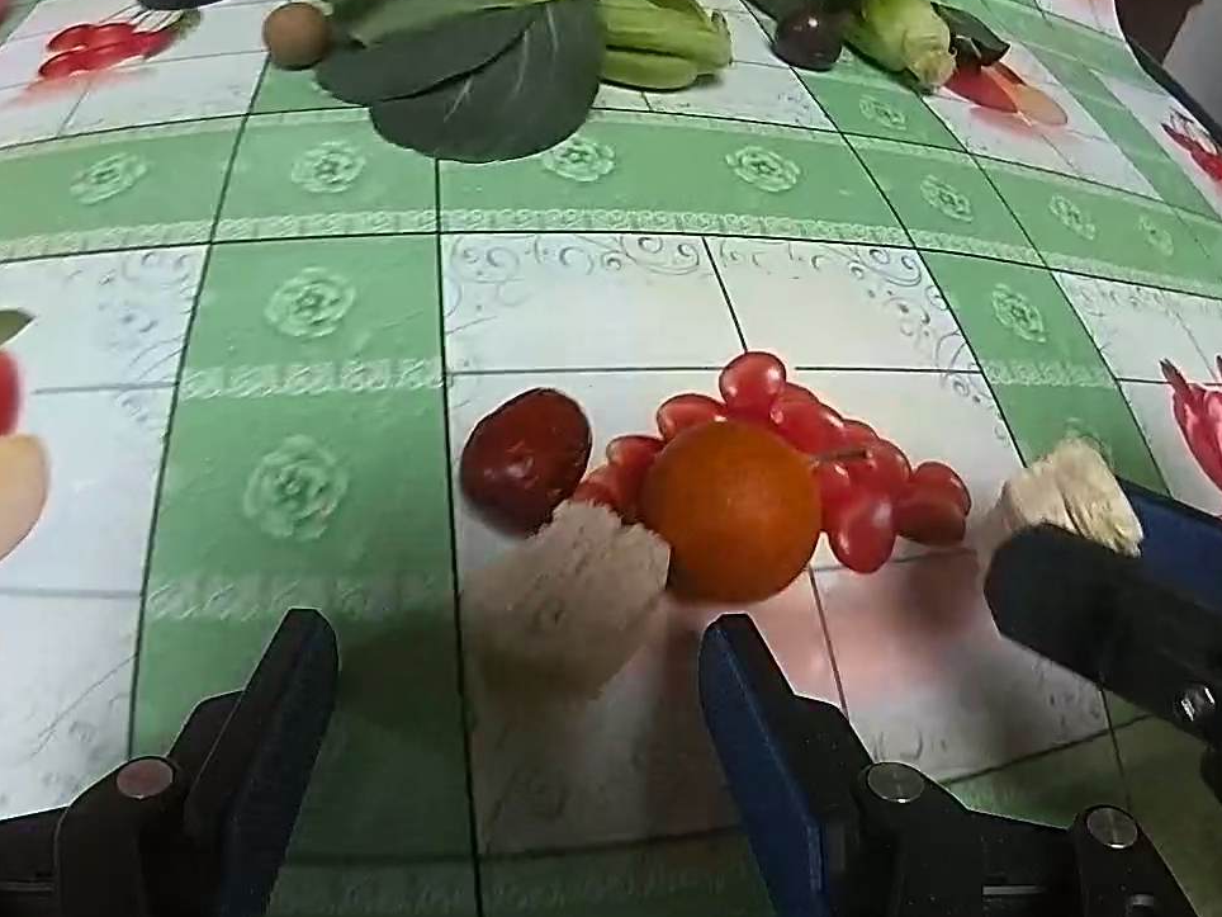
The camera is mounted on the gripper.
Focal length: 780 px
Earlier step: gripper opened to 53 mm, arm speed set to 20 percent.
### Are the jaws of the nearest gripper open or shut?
The jaws of the nearest gripper are open.

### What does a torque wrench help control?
It helps control how tightly a bolt or nut is turned.

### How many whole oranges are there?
Just one.

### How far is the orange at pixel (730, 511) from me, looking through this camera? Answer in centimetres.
12.0 cm

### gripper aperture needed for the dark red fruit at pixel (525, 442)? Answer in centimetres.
2.7 cm

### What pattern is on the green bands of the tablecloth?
The green bands have a pale rose pattern.

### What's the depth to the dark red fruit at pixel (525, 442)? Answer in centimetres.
13.8 cm

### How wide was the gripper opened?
The gripper was opened to 53 mm.

